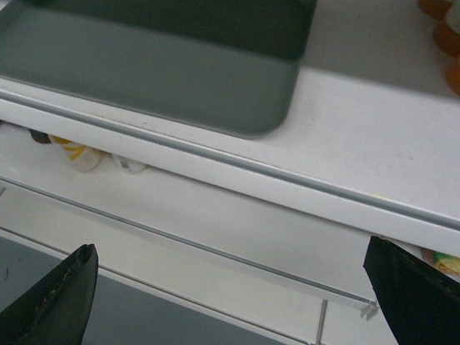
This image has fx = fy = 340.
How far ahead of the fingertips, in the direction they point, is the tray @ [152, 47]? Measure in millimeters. 329mm.
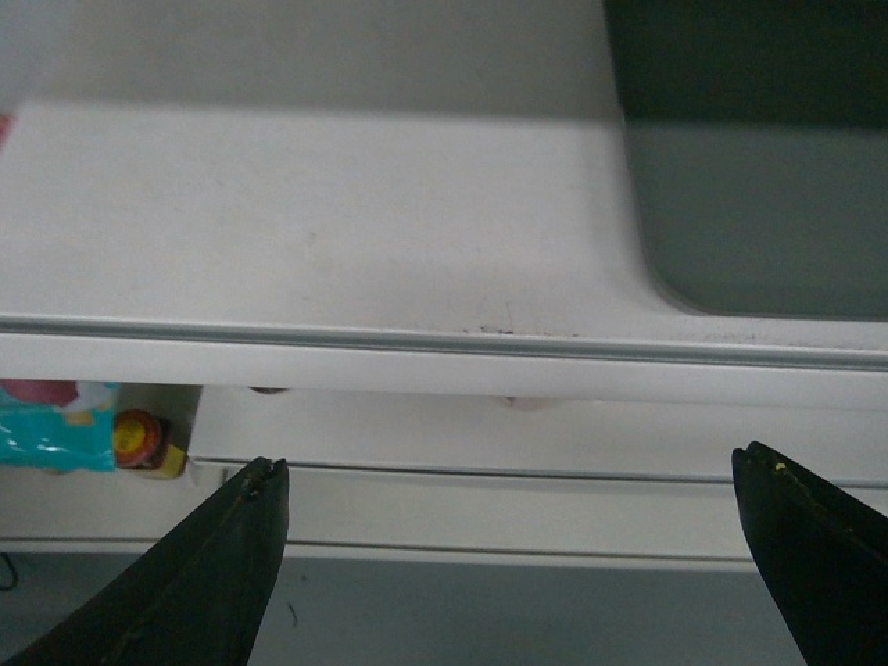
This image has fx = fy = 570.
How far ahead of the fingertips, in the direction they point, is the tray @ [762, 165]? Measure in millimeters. 215mm.
